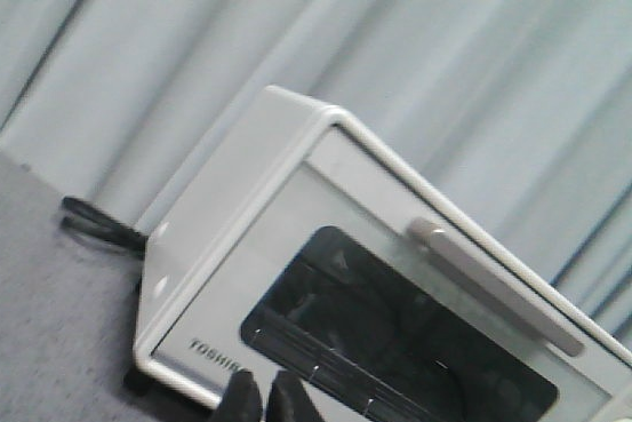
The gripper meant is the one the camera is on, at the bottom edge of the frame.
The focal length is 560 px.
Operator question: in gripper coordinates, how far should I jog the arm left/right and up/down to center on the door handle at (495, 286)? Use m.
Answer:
0.147 m to the right, 0.073 m down.
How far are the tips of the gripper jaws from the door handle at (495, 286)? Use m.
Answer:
0.279 m.
